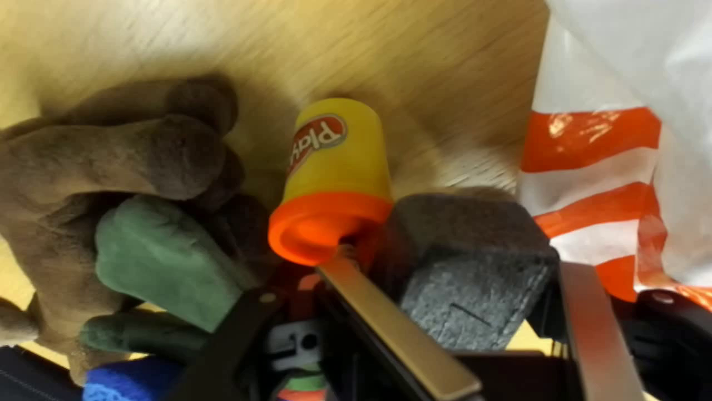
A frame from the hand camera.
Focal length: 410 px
I need the actual distance from the surface at (683,299) to the surface at (330,214), not the on-screen one.
The 3D distance between the surface at (683,299) and the surface at (330,214) comes to 0.107 metres.
At what distance from the camera does the surface at (199,176) appear?
The camera sees the surface at (199,176) at a depth of 0.147 metres.
Give the pixel coordinates of a yellow container.
(342,161)
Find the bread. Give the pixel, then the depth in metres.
I can't see the bread here.
